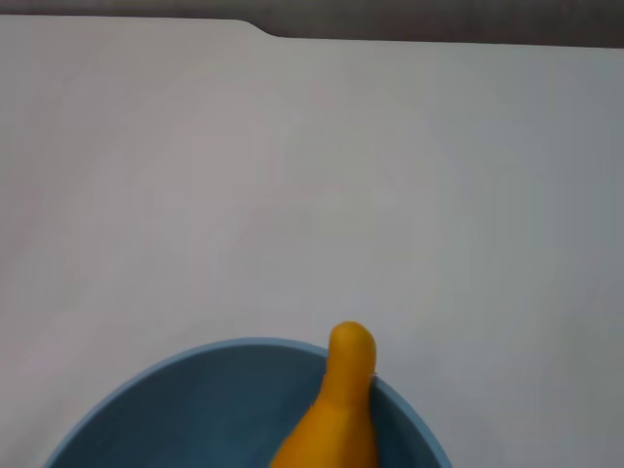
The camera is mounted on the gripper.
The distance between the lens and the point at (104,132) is 470 millimetres.
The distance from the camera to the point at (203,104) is 470 millimetres.
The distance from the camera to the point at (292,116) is 436 millimetres.
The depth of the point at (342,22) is 521 millimetres.
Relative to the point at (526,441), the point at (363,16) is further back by 257 millimetres.
